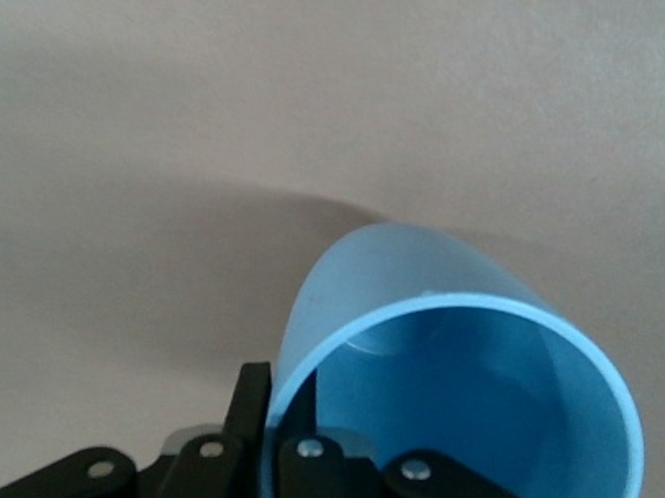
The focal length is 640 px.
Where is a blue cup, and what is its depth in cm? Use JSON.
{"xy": [433, 351], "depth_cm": 23.1}
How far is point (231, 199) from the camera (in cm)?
23.6
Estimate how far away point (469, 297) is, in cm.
12.6
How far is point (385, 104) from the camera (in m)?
0.230
